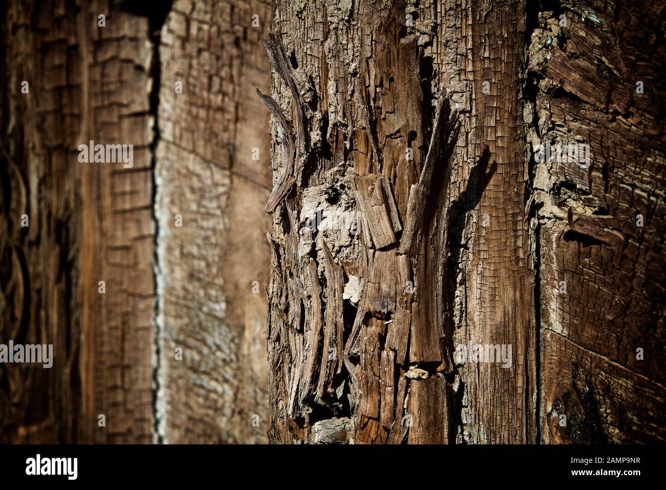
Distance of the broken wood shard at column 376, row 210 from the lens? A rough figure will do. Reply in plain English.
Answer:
17 in from the camera.
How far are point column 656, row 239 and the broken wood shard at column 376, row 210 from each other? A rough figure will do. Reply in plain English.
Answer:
The distance is about 8 in.
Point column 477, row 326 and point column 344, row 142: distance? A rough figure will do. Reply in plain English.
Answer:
They're about 7 in apart.
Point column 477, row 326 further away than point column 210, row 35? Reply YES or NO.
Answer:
NO
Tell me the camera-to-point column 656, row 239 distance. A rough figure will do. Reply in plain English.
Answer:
I'd estimate 17 in.
